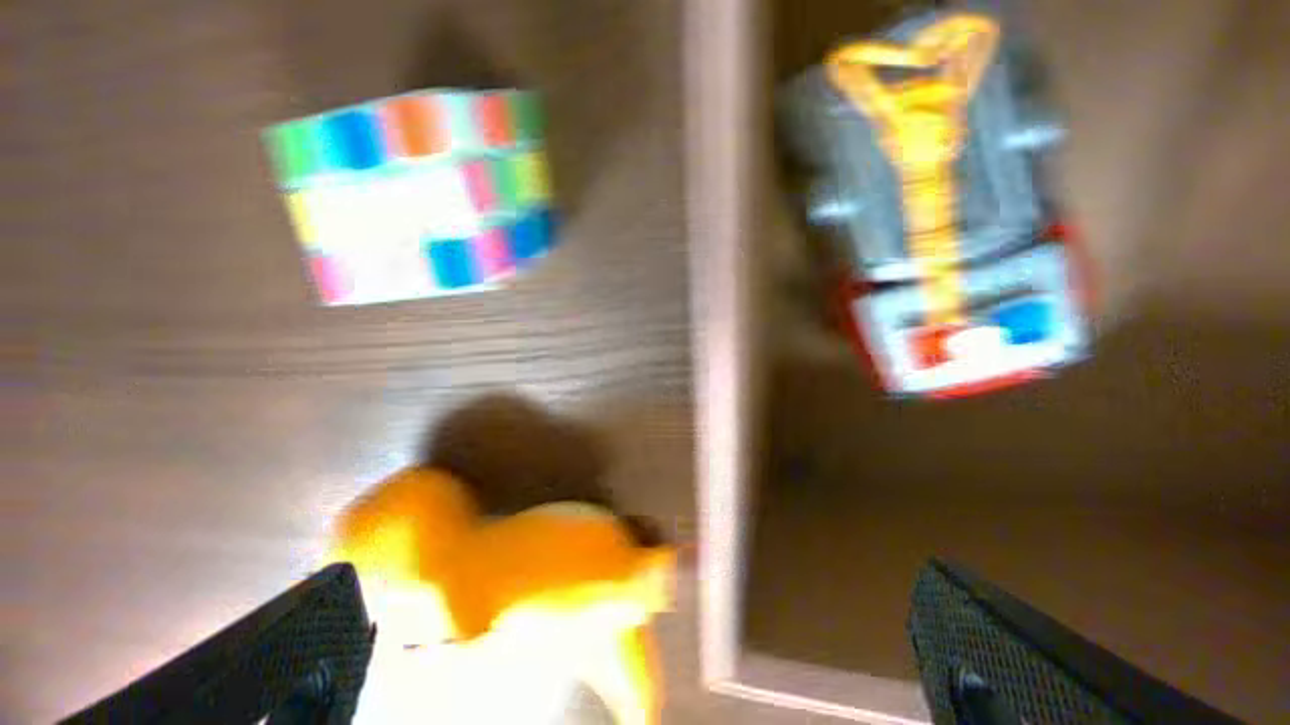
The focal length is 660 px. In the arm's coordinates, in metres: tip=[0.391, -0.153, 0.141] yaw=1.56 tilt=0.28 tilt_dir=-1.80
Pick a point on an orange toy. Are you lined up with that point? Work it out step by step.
Orange toy: at (504, 564)
Where the gripper would land: (706, 436)
Gap right in the picture: about -0.085 m
Gap up in the picture: about -0.099 m
Picture right, in the arm's axes = (cos(yaw), sin(yaw)) = (cos(1.56), sin(1.56)) = (0.011, 1.000)
Picture up, in the arm's axes = (-sin(yaw), cos(yaw)) = (-1.000, 0.011)
Move = gap right * picture right + gap up * picture up = -0.085 * (0.011, 1.000) + (-0.099) * (-1.000, 0.011) = (0.098, -0.086) m
Target = tip + move = (0.391, -0.153) + (0.098, -0.086) = (0.489, -0.239) m
Length of the move = sqrt(0.098^2 + (-0.086)^2) = 0.130 m
Lined up (within 0.02 m)? 0.130 >= 0.02, so no
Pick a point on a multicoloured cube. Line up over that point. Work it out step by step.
Multicoloured cube: at (414, 192)
Where the gripper would land: (706, 436)
Gap right in the picture: about -0.094 m
Gap up in the picture: about 0.041 m
Picture right, in the arm's axes = (cos(yaw), sin(yaw)) = (cos(1.56), sin(1.56)) = (0.011, 1.000)
Picture up, in the arm's axes = (-sin(yaw), cos(yaw)) = (-1.000, 0.011)
Move = gap right * picture right + gap up * picture up = -0.094 * (0.011, 1.000) + 0.041 * (-1.000, 0.011) = (-0.042, -0.094) m
Target = tip + move = (0.391, -0.153) + (-0.042, -0.094) = (0.349, -0.247) m
Length of the move = sqrt((-0.042)^2 + (-0.094)^2) = 0.103 m
Lined up before moving (within 0.02 m)? 0.103 >= 0.02, so no
